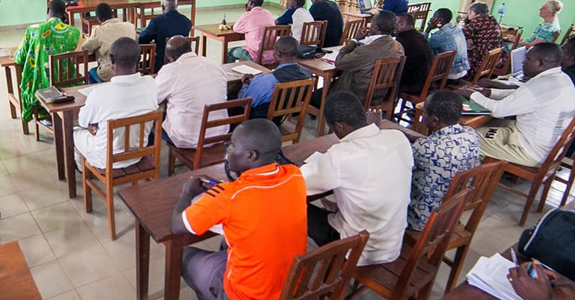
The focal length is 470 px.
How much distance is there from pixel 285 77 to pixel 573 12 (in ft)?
17.9

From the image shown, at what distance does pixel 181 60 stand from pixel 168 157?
85 cm

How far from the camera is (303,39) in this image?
5.44 meters

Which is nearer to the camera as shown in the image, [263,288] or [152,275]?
[263,288]

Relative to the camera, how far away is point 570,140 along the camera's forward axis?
3368 mm

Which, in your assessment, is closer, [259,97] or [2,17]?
[259,97]

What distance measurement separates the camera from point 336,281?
185cm

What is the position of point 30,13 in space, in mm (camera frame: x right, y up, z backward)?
(-4266, 2261, -7568)

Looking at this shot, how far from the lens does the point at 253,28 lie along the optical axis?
5205 millimetres

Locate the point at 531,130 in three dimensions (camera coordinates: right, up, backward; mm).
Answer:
(1663, 138, -3369)

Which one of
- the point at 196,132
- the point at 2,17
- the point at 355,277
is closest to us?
the point at 355,277

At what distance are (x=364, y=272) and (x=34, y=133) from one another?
11.0ft

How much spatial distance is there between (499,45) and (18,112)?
5.00m

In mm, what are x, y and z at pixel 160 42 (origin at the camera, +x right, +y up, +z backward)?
(-1307, 1100, -4770)

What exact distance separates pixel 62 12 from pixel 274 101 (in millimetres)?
2368

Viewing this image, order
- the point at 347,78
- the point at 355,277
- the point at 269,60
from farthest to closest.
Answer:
the point at 269,60 → the point at 347,78 → the point at 355,277

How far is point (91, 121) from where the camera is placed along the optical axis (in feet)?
9.16

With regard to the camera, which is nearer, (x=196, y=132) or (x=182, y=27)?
(x=196, y=132)

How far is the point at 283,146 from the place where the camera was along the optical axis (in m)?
2.93

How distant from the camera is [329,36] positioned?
595 centimetres

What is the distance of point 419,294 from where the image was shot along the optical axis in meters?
2.46

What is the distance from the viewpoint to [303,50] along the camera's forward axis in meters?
4.80

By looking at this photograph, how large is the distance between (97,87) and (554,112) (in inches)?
120
